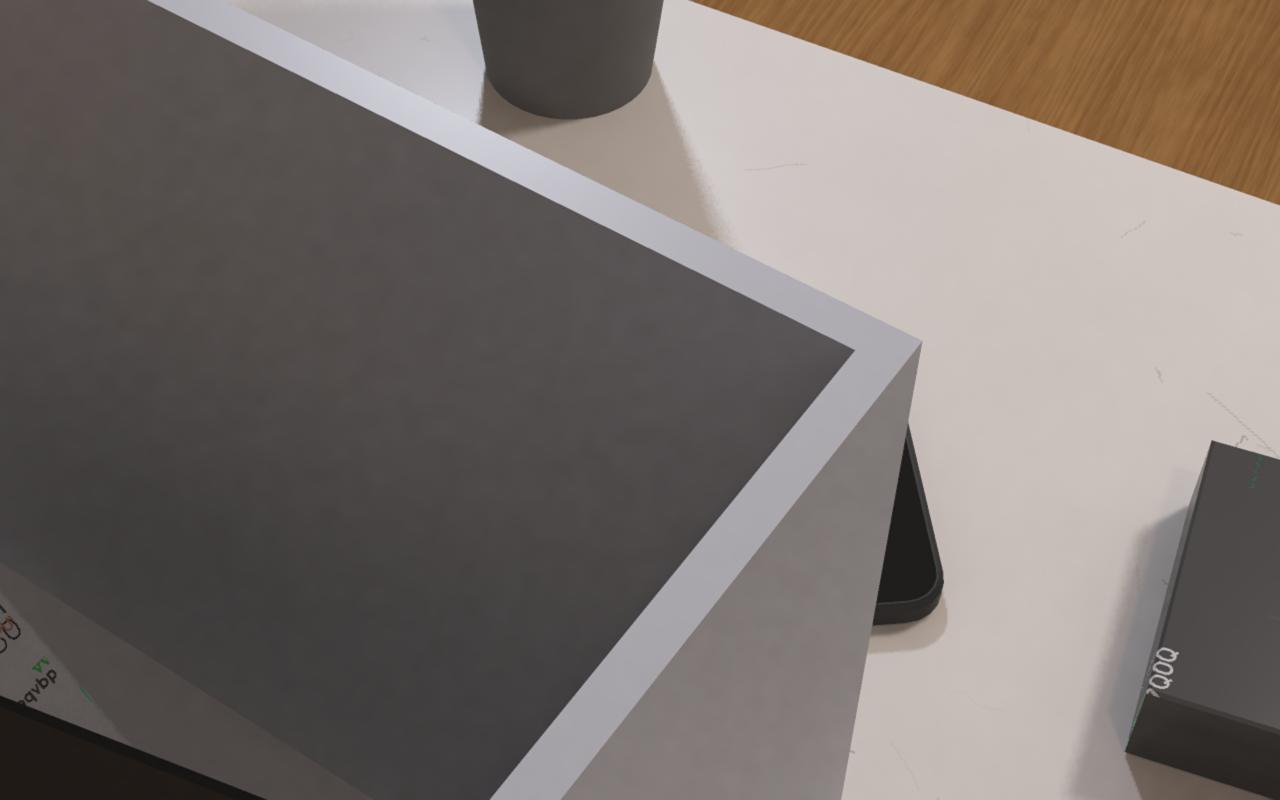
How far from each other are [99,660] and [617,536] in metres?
0.20

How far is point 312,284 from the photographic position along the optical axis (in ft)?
1.14

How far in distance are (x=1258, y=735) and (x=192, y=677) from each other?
24.0cm

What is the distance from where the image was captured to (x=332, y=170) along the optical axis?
0.32 metres

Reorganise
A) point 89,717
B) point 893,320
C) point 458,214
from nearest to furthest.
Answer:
point 458,214
point 89,717
point 893,320

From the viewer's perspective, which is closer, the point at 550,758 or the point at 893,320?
the point at 550,758

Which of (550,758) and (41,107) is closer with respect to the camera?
(550,758)

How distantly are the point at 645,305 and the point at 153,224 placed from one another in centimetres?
10.8

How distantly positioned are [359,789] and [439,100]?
9.11 inches

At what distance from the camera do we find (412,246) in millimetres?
322

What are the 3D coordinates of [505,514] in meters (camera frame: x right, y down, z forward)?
(-0.023, 0.019, 0.359)

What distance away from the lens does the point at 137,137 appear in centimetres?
34.8

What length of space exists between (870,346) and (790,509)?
29 millimetres

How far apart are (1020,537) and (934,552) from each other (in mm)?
27

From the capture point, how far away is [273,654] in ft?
1.50

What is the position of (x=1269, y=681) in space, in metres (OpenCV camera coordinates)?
(0.139, 0.062, 0.475)

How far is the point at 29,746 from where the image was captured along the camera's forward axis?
333 millimetres

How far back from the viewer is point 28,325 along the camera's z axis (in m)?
0.42

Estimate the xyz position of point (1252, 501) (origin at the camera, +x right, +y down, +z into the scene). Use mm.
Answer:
(145, 24, 507)

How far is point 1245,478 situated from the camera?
0.51 m

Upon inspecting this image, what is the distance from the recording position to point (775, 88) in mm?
637

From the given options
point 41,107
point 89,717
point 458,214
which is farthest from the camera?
point 89,717

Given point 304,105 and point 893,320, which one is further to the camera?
point 893,320
